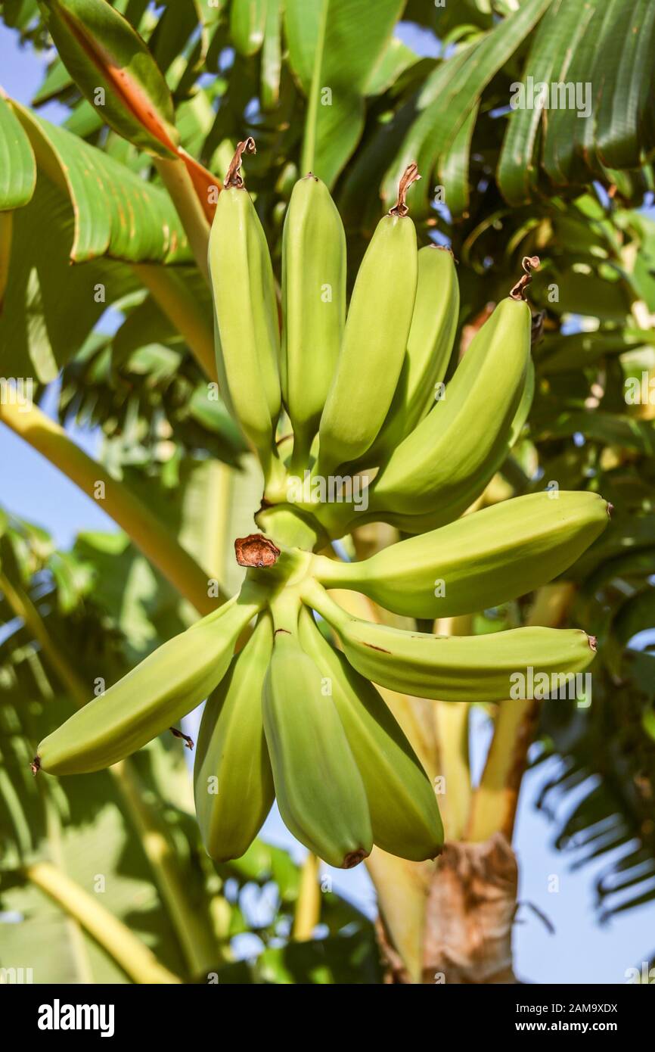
Guess the length of the unripe banana @ 246,315. Answer: 162 mm.
how big is the banana bunch lengthwise Answer: 327 mm.
